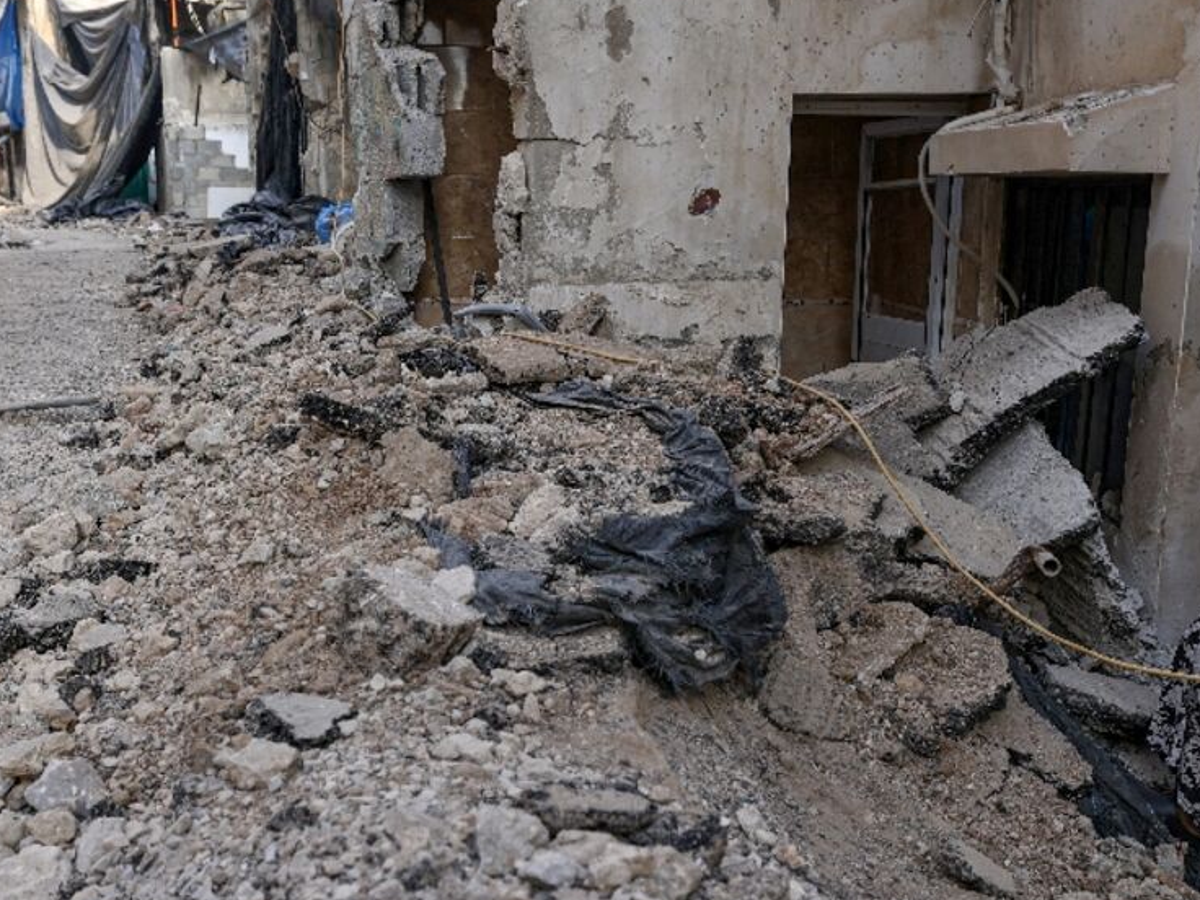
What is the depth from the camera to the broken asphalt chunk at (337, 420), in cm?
455.9
